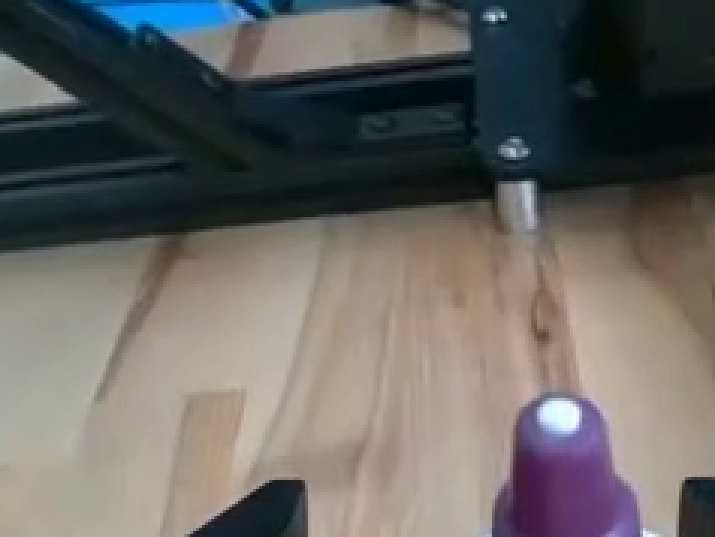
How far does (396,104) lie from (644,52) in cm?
9.5

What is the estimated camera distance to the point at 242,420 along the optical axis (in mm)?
251

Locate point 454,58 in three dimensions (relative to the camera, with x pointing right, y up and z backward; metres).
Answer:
(0.036, 0.075, -0.360)

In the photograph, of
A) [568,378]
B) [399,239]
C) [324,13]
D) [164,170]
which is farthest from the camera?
[324,13]

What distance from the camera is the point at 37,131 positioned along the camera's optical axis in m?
0.368

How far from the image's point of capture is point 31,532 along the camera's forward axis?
0.754 feet

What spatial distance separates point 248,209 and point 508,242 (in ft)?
0.285

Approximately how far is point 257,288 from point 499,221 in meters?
0.077

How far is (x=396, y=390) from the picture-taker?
250mm

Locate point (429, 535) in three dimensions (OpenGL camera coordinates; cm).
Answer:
(1.6, -5.9, -21.0)

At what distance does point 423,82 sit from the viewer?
0.350 m

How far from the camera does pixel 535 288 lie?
0.276 m

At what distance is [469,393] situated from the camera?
245 mm

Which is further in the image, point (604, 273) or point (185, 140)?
point (185, 140)

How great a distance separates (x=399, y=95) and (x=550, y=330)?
0.126 m

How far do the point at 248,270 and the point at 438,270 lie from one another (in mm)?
60

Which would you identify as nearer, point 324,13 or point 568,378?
point 568,378

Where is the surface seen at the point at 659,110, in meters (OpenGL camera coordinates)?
(0.091, 0.047, -0.294)

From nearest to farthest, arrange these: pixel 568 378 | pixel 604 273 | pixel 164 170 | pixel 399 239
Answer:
1. pixel 568 378
2. pixel 604 273
3. pixel 399 239
4. pixel 164 170

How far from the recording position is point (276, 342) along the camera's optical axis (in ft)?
0.901

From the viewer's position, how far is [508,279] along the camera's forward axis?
0.281 metres

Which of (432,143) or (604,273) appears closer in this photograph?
(604,273)

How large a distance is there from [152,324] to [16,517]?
0.243 feet
